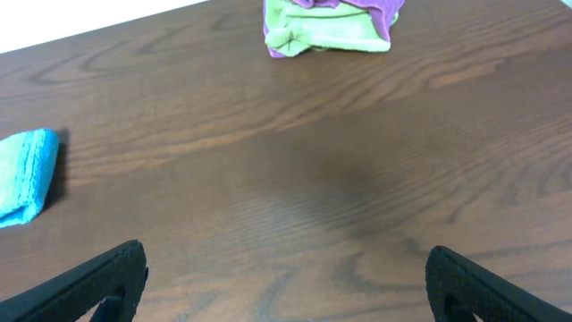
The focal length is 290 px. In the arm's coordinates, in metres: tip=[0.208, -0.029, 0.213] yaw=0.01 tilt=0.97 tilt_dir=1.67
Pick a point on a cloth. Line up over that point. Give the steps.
Cloth: at (29, 148)
Where the gripper would land: (312, 310)
Offset right in the picture: about -0.358 m
Offset up in the picture: about 0.183 m
Picture right, in the arm's axes = (cos(yaw), sin(yaw)) = (cos(0.01), sin(0.01)) = (1.000, 0.010)
Picture up, in the arm's axes = (-sin(yaw), cos(yaw)) = (-0.010, 1.000)
Move = offset right * picture right + offset up * picture up = -0.358 * (1.000, 0.010) + 0.183 * (-0.010, 1.000) = (-0.360, 0.179) m
Target = tip + move = (0.208, -0.029) + (-0.360, 0.179) = (-0.152, 0.150) m
Distance to move = sqrt((-0.360)^2 + 0.179^2) = 0.402 m
Lined up already (within 0.02 m)? 0.402 >= 0.02, so no
